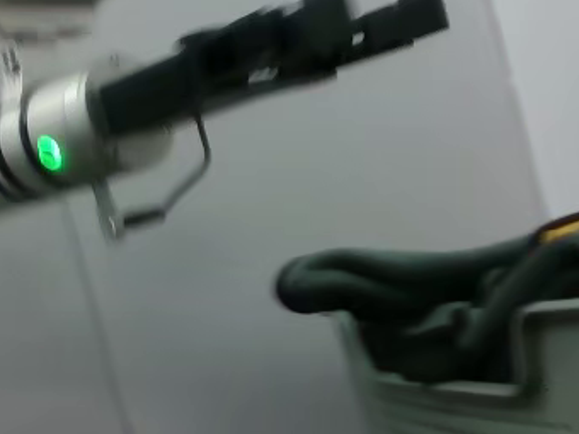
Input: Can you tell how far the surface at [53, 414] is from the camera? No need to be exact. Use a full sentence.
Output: In camera coordinates, the surface at [53, 414] has a depth of 0.75 m.
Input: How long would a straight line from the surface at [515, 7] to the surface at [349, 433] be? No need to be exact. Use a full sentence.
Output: The segment joining the surface at [515, 7] and the surface at [349, 433] has a length of 0.37 m.
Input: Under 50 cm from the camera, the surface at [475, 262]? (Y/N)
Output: N.
